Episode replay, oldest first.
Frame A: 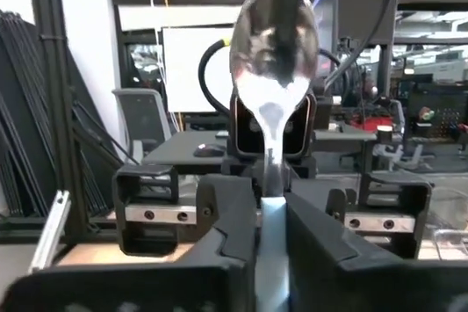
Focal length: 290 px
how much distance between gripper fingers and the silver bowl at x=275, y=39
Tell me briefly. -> Distance from the fingertips to the silver bowl at x=275, y=39: 6.0cm.
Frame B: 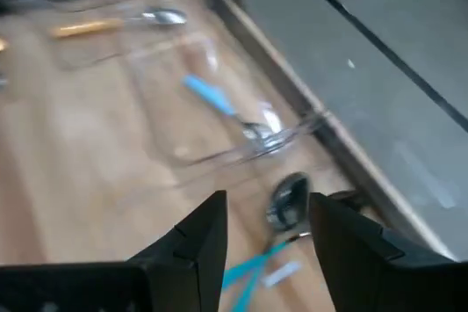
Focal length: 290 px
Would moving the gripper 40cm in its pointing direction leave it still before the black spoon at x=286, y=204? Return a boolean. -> False
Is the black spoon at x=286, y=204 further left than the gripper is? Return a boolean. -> False
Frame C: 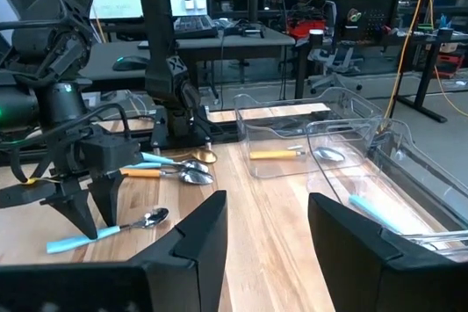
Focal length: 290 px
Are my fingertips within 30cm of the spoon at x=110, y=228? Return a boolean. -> False
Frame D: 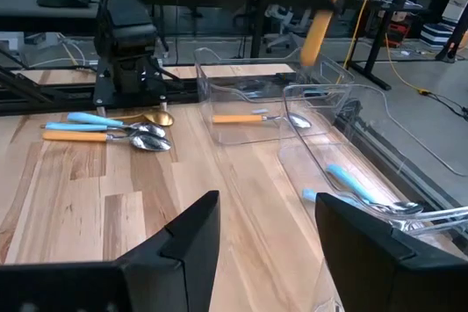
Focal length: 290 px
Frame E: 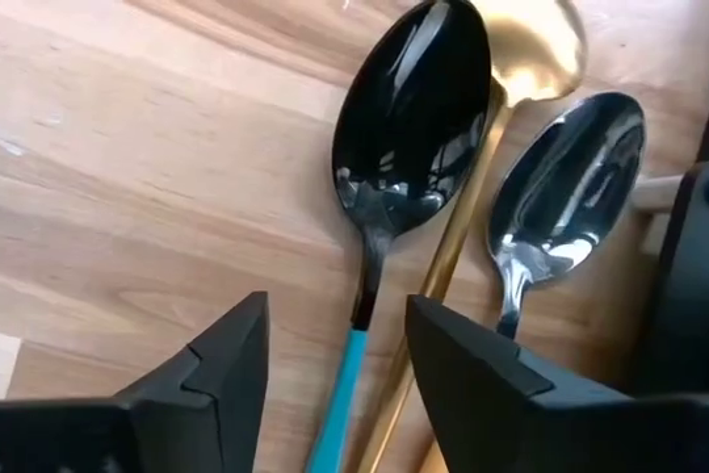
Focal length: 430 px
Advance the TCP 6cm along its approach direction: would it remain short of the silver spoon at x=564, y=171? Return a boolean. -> False
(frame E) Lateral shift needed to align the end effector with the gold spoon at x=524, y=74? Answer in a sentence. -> I need to move sideways to line up with the gold spoon at x=524, y=74, and the move is 5.5cm to the right.
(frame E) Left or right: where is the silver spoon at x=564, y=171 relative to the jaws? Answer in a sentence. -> Relative to the gripper, the silver spoon at x=564, y=171 is on the right.
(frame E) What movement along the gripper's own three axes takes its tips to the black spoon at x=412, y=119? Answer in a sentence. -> Relative to the gripper's fingertips, the black spoon at x=412, y=119 is positioned 1.7cm to the right, 4.5cm up and 2.3cm forward.
